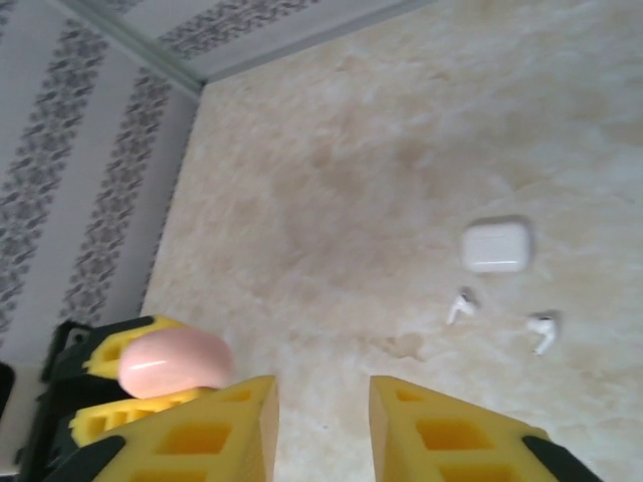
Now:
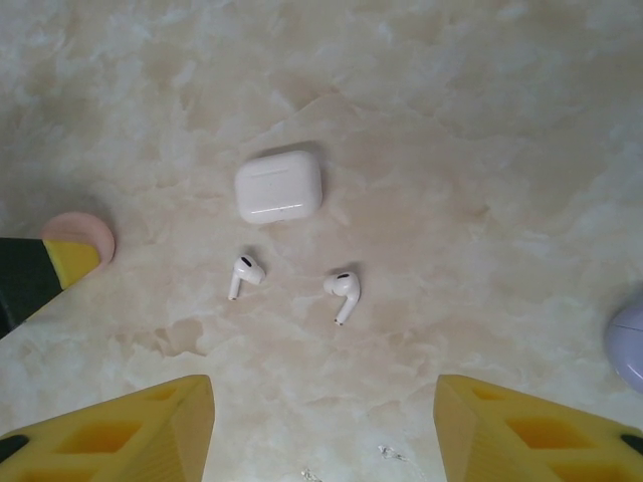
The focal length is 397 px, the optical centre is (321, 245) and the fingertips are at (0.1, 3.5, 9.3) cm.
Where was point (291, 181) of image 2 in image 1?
[506, 244]
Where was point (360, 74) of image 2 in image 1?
[570, 167]
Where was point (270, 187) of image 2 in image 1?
[489, 247]
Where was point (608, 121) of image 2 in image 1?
out of view
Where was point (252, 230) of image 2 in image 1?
[469, 275]
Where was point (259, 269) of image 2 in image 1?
[473, 305]
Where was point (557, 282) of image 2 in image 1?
out of view
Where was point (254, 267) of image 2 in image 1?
[470, 303]
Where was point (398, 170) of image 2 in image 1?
[599, 243]
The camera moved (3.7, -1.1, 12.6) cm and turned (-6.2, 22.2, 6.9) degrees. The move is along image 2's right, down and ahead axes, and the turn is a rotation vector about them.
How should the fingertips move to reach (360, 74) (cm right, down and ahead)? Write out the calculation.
Match in image 1: (570, 167)
Lens distortion: small
With the camera's turn undone = (570, 167) rotated by (6.2, -22.2, -6.9) degrees = (383, 117)
Parallax in y = 117 - 74 = 43 px
Pixels from centre = 117 - 245 = -128 px
Depth = (focal length · move down - pixels from centre · move ahead) / parallax = (397 · (-1.1) - (-128) · 12.6) / 43 = (-436.7 - (-1612.8)) / 43 = 1176.1 / 43 = 27.4 cm
Right of the camera = (x - centre x) · depth / focal length = (360 - 321) · 27.4 / 397 = 2.7 cm
Down from the camera = (y - centre y) · depth / focal length = (74 - 245) · 27.4 / 397 = -11.8 cm
From the fingertips = (right, down, depth) - fingertips = (2.7, -11.8, 27.4) - (0.1, 3.5, 9.3) = (2.6, -15.3, 18.1) cm
Would the fingertips close on that exact spot? no
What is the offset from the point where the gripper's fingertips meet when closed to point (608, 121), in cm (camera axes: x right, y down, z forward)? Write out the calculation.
Match in image 1: out of view, so can't triangulate
Depth by eye ≈ 22.4 cm
Right of the camera ≈ 16.4 cm
Down from the camera ≈ -7.1 cm
From the fingertips = (right, down, depth) - fingertips = (16.4, -7.1, 22.4) - (0.1, 3.5, 9.3) = (16.3, -10.6, 13.1) cm
Would the fingertips close on that exact spot? no
